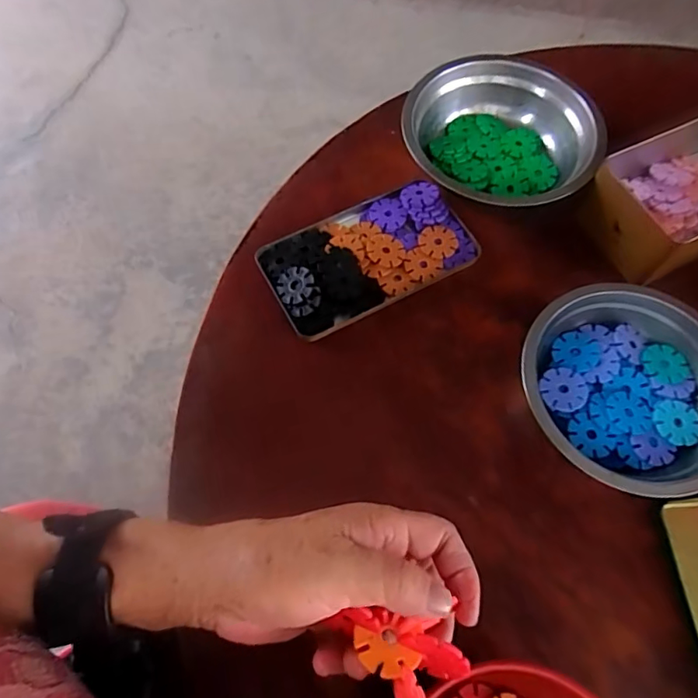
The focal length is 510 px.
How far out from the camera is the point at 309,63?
49.48 inches

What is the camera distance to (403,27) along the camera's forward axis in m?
1.257

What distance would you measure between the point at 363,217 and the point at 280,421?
0.187 m

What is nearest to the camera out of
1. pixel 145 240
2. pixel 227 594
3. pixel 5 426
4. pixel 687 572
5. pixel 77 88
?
pixel 227 594

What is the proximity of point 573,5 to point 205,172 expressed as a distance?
105.1cm

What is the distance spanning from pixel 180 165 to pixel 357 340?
0.910 metres

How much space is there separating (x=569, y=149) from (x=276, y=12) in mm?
1132

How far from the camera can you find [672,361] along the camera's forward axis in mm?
363

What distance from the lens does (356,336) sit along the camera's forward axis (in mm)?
389

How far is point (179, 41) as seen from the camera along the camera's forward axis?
4.051ft

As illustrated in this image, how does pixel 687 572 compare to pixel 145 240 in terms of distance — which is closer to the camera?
pixel 687 572

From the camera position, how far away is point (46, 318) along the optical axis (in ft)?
3.223

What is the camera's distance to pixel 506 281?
0.412 m

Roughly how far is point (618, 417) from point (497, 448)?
0.084 meters

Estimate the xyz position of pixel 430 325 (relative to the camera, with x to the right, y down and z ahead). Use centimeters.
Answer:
(6.4, -1.9, 39.6)

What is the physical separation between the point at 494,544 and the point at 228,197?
0.919 m

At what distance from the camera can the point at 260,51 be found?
1.247m

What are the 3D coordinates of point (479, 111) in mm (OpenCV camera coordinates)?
(120, -219, 466)

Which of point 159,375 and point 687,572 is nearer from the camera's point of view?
point 687,572

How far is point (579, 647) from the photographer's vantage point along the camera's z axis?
1.007ft

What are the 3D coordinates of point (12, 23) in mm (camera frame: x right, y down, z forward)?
(-877, -847, 1315)

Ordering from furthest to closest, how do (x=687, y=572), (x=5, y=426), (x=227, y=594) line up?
1. (x=5, y=426)
2. (x=687, y=572)
3. (x=227, y=594)
